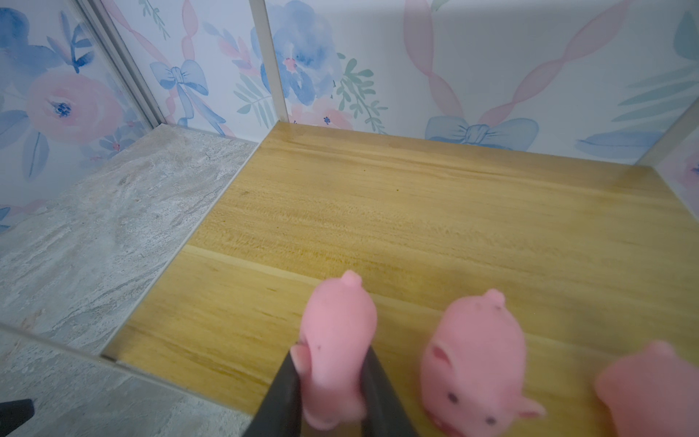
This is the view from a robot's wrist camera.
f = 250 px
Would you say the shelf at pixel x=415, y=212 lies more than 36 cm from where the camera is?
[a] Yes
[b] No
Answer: [b] No
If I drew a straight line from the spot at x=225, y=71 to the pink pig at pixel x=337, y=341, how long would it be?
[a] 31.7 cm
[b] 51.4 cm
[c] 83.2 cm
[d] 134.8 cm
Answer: [b] 51.4 cm
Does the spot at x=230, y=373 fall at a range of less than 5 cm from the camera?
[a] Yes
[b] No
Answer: [b] No
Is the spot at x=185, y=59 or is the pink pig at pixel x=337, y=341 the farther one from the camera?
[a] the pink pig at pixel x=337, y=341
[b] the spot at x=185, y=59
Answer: [b] the spot at x=185, y=59
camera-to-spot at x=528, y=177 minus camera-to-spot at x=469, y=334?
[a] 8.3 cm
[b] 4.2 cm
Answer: [a] 8.3 cm
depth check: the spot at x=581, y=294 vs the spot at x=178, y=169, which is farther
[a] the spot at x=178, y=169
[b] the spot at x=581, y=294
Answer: [a] the spot at x=178, y=169
